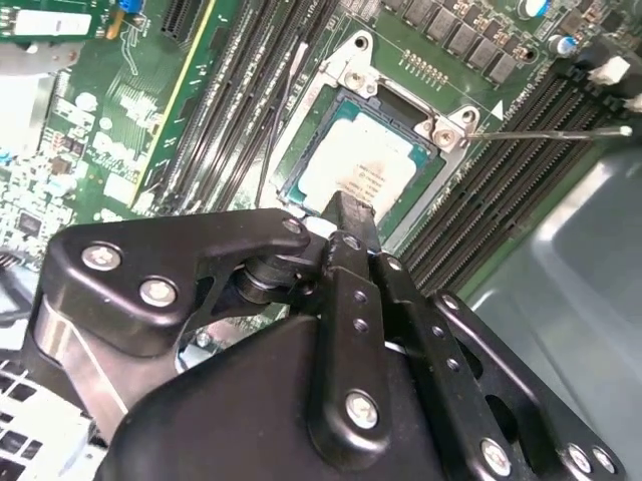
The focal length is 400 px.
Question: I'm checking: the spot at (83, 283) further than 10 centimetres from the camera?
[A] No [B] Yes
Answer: A

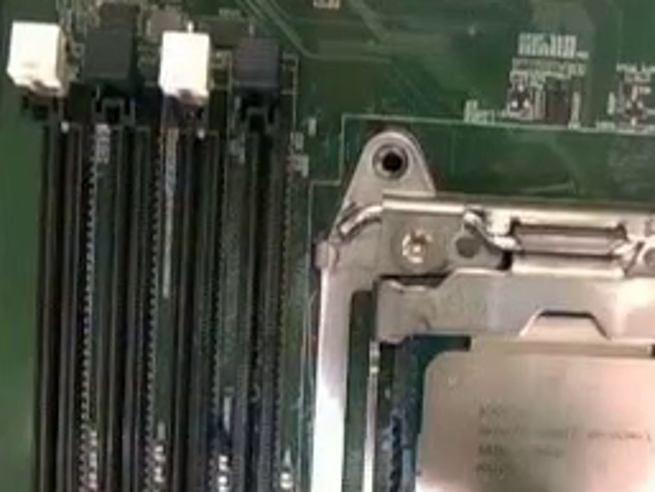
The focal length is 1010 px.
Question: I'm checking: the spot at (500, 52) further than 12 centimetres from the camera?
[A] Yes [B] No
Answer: A

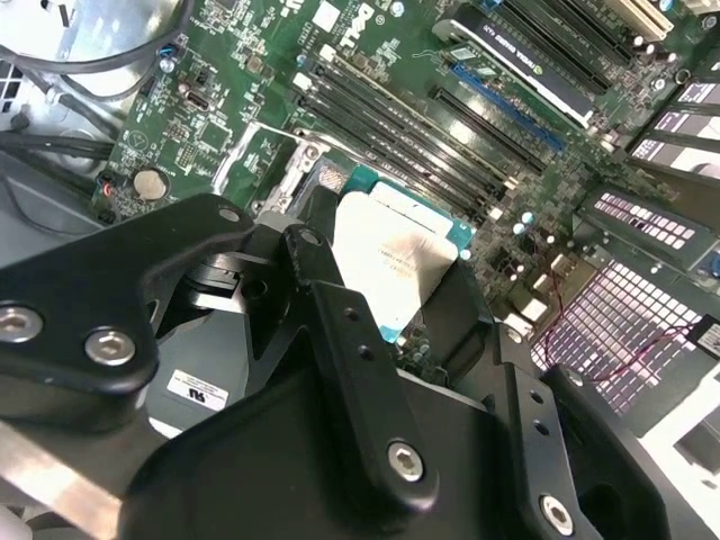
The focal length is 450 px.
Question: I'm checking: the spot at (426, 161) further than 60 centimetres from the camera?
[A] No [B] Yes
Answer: A

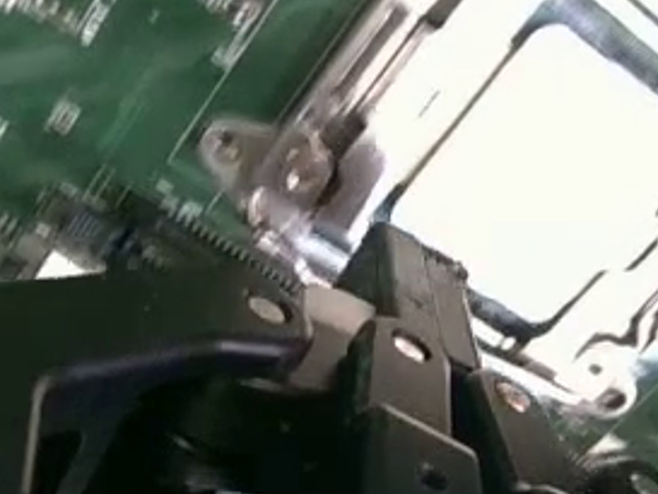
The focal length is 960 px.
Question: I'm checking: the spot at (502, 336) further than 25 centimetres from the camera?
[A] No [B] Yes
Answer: A

